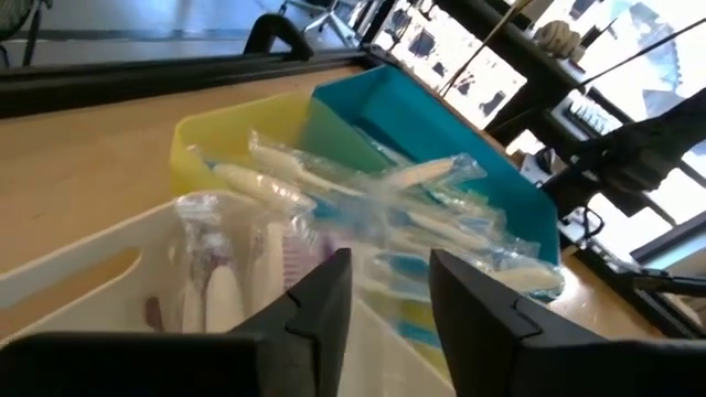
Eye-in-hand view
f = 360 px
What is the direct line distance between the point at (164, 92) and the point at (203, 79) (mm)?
38
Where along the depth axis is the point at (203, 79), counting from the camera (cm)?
31.2
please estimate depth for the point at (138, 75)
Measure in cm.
26.1
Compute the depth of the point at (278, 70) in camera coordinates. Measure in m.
0.395
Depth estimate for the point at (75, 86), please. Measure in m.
0.227
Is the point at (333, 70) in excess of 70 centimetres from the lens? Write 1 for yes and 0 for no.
0
